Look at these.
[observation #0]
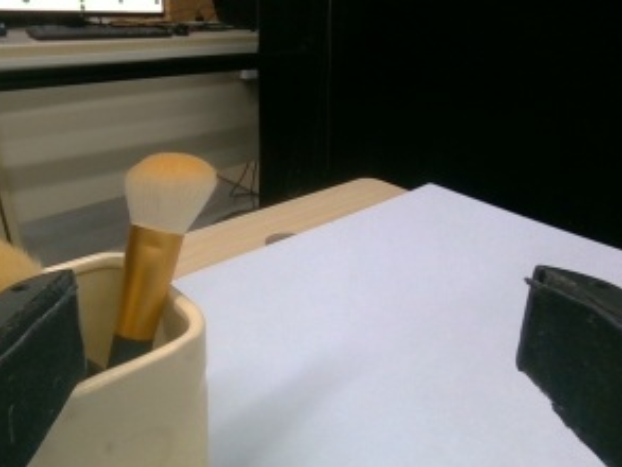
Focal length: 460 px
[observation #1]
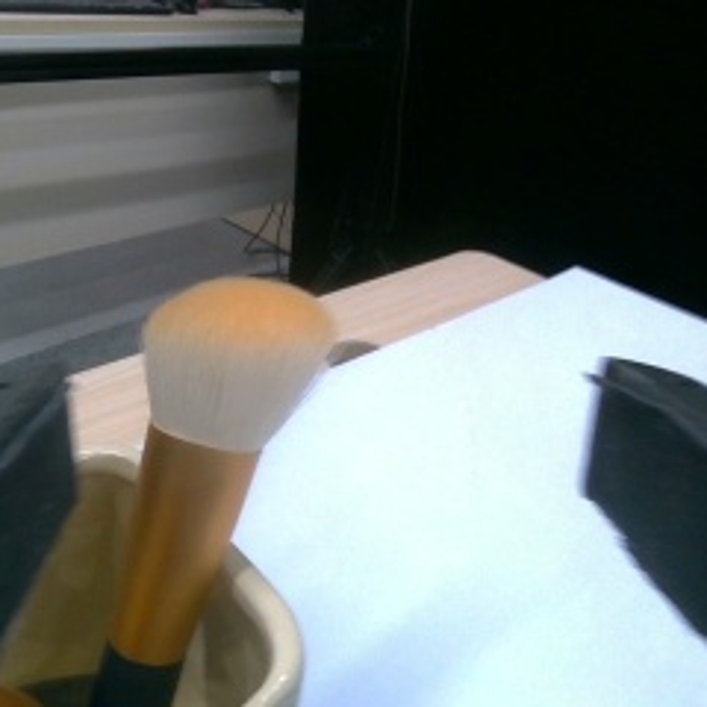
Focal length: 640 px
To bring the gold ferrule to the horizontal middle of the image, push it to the right.
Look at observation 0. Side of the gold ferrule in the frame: left.
